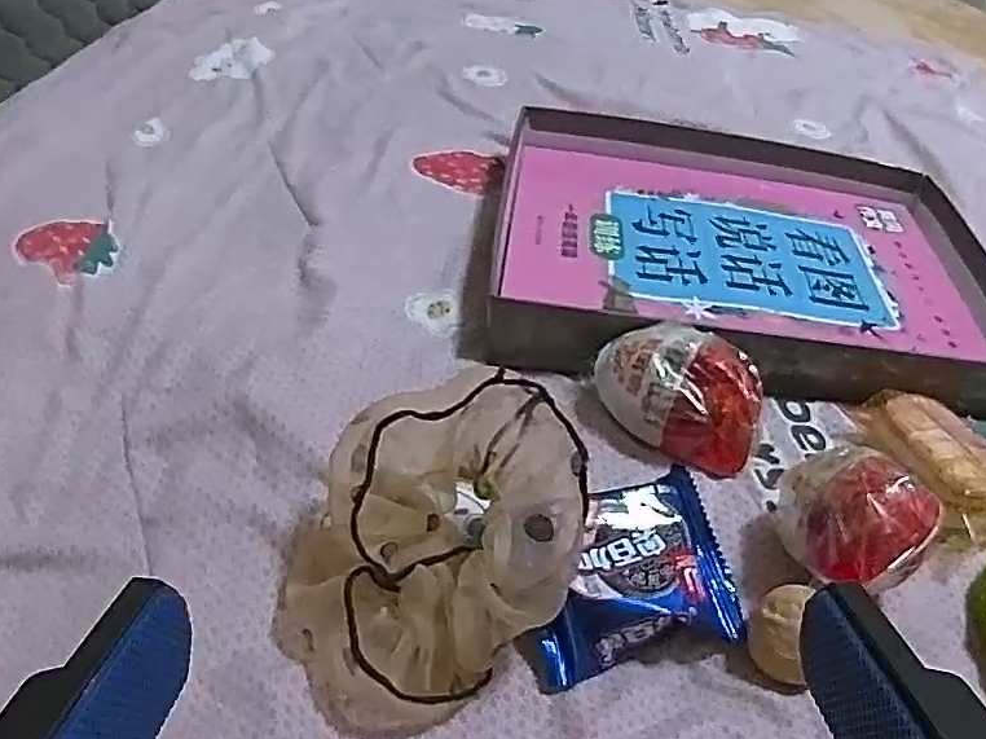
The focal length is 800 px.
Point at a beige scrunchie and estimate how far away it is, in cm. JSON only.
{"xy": [445, 561], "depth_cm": 23.2}
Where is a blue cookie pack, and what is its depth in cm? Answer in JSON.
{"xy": [646, 580], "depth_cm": 25.4}
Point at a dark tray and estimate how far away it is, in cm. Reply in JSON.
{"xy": [982, 276], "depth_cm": 44.2}
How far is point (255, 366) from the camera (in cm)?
33.8
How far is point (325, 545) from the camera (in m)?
0.252
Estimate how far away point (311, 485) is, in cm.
28.8
